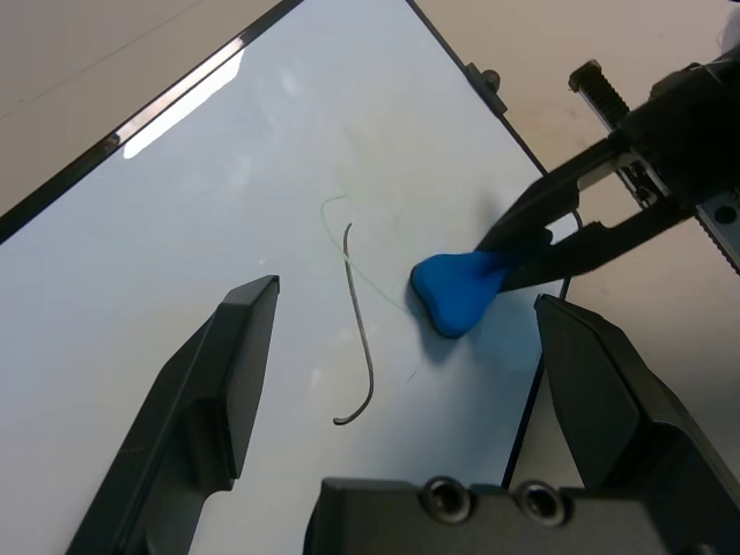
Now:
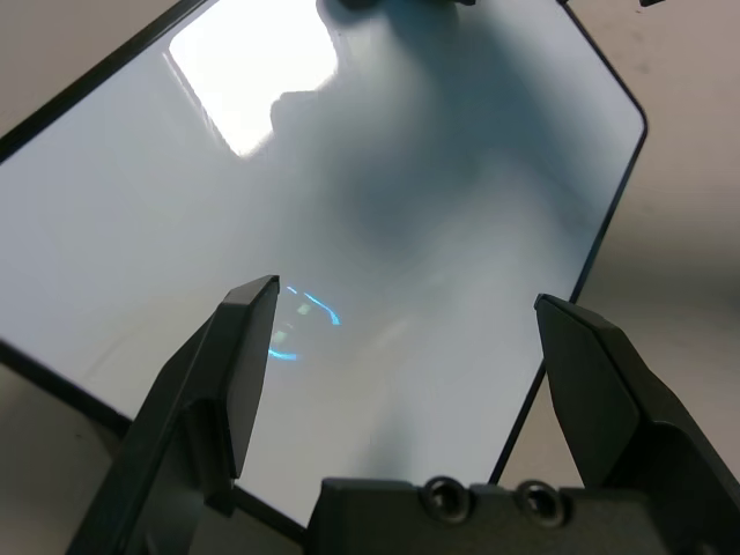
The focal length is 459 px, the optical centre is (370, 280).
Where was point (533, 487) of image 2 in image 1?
on the gripper
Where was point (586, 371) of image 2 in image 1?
on the gripper
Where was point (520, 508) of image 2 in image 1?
on the gripper
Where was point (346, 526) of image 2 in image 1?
on the gripper
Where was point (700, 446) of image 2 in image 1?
on the gripper
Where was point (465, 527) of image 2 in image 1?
on the gripper
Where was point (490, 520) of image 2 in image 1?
on the gripper
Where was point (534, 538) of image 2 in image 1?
on the gripper
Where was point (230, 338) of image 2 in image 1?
on the gripper
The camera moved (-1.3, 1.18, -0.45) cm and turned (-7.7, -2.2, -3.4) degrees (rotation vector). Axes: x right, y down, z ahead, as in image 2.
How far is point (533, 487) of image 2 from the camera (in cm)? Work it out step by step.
Match in image 1: it moves with the camera, so can't triangulate
Depth by eye ≈ 6.1 cm
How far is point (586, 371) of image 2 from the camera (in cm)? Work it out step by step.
Match in image 1: it moves with the camera, so can't triangulate
Depth by eye ≈ 9.7 cm
